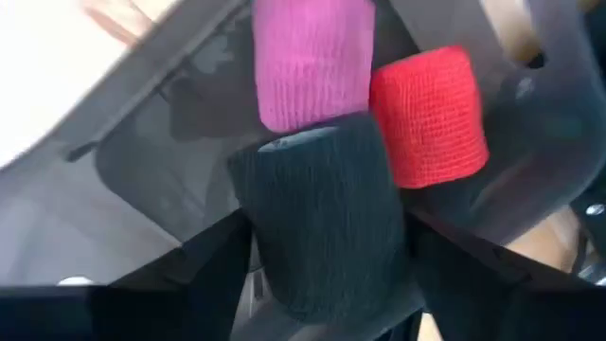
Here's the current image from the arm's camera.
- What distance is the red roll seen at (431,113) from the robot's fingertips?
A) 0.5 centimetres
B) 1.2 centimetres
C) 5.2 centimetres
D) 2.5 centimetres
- C
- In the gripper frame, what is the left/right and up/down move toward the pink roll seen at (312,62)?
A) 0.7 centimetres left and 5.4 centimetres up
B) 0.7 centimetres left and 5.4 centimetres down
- A
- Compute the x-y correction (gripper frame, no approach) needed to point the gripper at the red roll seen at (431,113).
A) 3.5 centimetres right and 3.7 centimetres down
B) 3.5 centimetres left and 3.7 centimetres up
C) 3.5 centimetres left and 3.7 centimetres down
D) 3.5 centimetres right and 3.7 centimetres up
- D
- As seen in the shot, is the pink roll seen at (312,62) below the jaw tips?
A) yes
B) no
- B
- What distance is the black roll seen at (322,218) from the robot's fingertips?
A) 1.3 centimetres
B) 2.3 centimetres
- B
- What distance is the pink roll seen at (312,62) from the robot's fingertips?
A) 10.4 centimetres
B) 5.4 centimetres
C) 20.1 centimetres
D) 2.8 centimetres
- B
